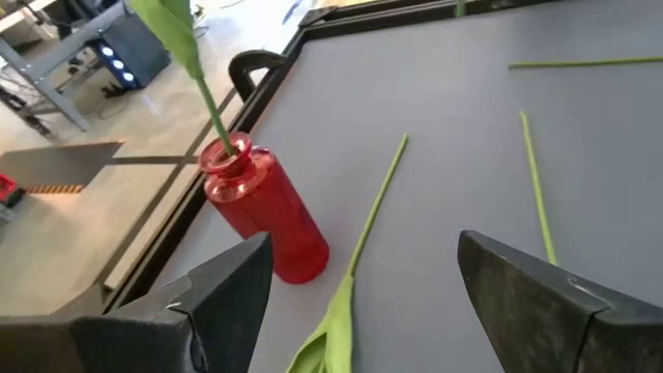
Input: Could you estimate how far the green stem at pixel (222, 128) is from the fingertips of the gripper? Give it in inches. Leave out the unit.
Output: 5.2
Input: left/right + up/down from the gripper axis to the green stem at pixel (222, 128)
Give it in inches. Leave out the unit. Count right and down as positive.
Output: -3.1, -0.8
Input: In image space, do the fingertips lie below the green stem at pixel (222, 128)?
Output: yes
